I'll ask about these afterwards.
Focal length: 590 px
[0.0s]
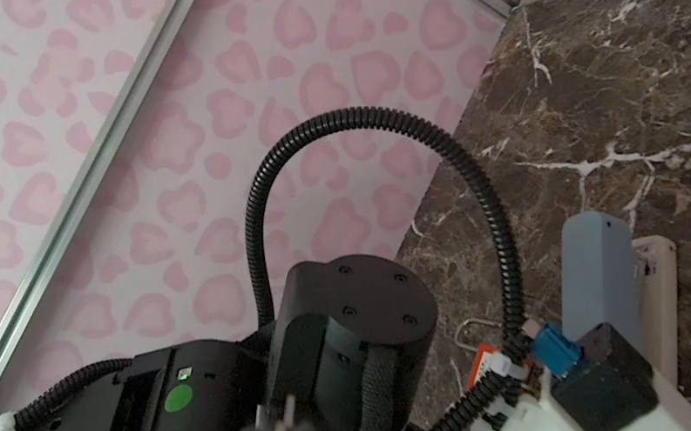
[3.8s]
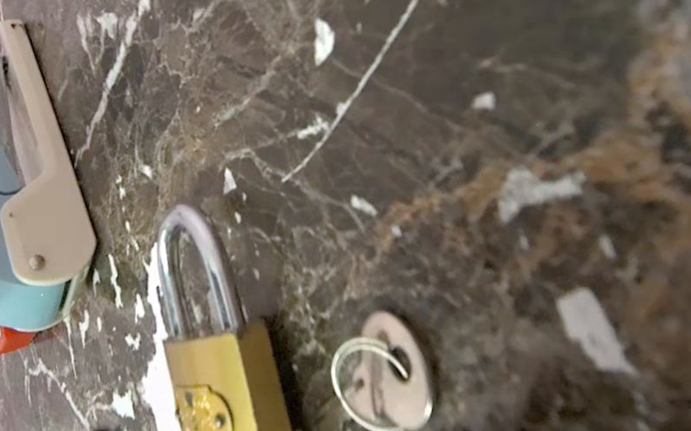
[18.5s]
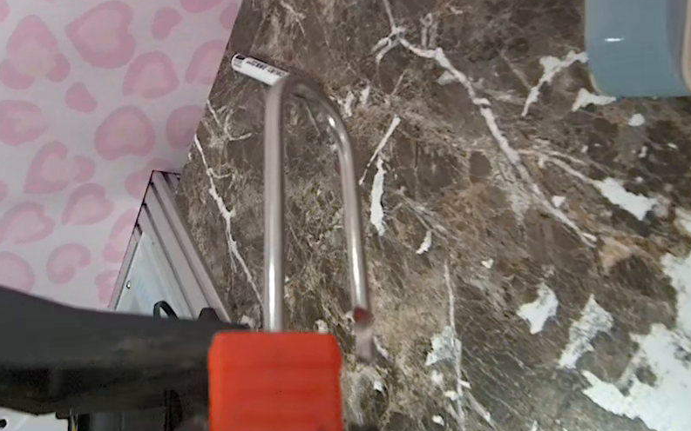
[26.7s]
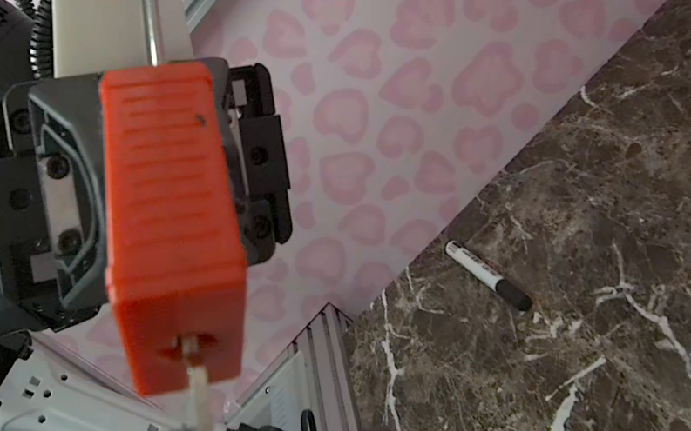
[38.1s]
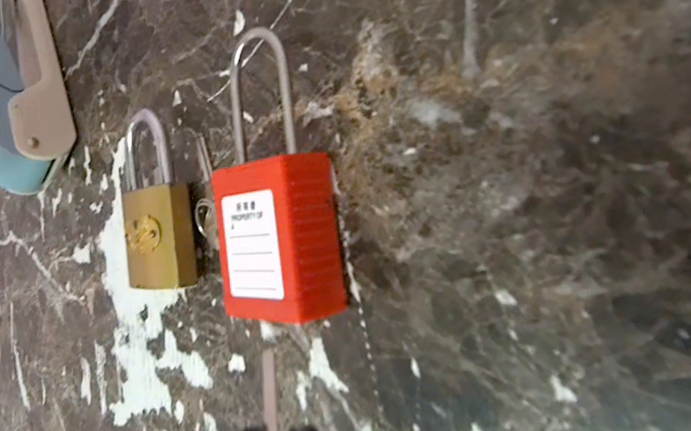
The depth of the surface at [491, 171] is 14.5 cm.
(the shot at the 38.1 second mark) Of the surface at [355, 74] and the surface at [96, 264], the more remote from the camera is the surface at [96, 264].
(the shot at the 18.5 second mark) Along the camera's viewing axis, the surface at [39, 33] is 55.5 cm out.
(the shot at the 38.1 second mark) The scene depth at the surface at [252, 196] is 17.8 cm.
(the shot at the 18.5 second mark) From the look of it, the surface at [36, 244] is 68.2 cm from the camera.
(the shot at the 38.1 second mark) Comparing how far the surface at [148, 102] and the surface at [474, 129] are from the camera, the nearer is the surface at [474, 129].
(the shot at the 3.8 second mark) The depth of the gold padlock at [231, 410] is 14.1 cm.
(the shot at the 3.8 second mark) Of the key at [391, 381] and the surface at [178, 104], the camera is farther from the surface at [178, 104].
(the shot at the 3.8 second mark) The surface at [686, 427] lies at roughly 8.3 cm from the camera.
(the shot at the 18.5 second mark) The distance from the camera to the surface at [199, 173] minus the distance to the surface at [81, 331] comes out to 51.2 cm.
